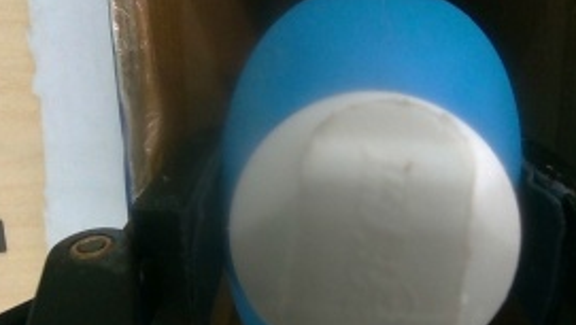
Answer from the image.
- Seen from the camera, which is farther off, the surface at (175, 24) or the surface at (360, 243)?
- The surface at (175, 24), by depth.
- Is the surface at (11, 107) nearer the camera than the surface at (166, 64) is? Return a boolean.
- false
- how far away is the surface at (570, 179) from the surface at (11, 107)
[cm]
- Close to 30.2 centimeters.
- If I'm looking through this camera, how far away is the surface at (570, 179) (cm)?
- The depth is 7.5 centimeters.
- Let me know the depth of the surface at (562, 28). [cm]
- About 10.4 centimeters from the camera.
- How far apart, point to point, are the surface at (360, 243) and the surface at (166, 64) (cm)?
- The distance is about 5.8 centimeters.
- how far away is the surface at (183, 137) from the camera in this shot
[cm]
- It's roughly 9.3 centimeters from the lens.
